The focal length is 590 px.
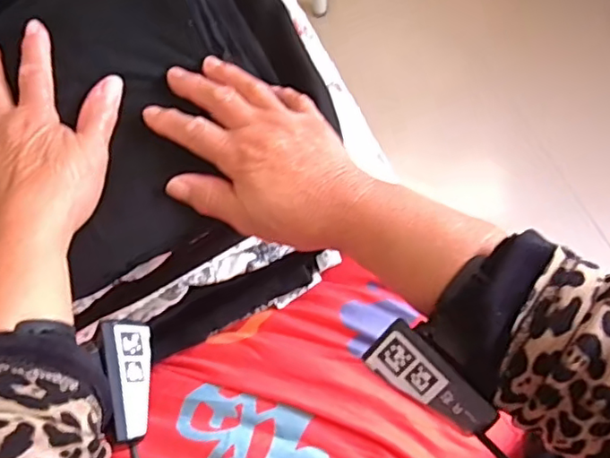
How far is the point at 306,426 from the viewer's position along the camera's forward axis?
492mm

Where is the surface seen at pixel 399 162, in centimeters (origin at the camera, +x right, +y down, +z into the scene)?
(18.9, -13.2, 117.6)

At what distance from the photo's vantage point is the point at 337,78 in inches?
26.24

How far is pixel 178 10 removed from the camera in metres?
0.392

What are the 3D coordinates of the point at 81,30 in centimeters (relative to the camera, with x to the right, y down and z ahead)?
(-15.2, -13.4, 39.5)

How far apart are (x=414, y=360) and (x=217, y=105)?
7.75 inches

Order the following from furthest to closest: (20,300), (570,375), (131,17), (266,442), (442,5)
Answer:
(442,5) → (266,442) → (131,17) → (20,300) → (570,375)

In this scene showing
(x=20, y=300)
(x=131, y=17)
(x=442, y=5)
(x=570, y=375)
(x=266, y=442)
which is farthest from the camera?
(x=442, y=5)

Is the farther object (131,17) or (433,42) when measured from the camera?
(433,42)

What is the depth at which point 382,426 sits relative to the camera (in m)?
0.488

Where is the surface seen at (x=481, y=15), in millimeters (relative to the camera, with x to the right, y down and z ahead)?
(426, -515, 1436)

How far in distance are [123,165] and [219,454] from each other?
25.3cm

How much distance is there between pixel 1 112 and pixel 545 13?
80.14 inches

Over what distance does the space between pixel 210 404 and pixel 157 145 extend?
0.786 feet

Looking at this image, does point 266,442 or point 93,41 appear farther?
point 266,442

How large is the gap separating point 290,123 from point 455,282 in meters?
0.144

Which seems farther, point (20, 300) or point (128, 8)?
point (128, 8)

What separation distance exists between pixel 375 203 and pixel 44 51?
247mm

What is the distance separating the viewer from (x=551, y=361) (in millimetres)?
267

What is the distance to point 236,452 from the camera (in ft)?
1.570

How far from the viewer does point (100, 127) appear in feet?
1.247

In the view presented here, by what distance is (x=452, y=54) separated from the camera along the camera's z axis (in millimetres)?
1436

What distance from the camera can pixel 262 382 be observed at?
0.506 meters
